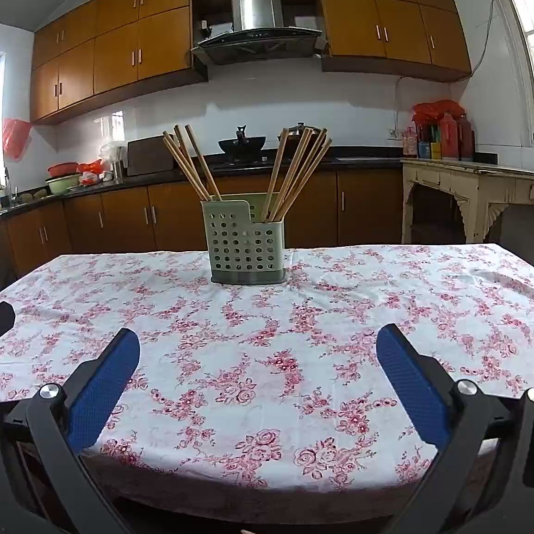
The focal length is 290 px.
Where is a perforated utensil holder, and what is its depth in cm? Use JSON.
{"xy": [247, 250], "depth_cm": 46.9}
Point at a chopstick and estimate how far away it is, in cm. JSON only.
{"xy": [265, 210], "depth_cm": 44.7}
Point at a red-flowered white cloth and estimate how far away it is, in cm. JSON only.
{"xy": [260, 406], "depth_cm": 23.4}
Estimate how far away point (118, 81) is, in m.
1.649
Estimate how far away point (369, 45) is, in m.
1.434
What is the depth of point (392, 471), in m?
0.149
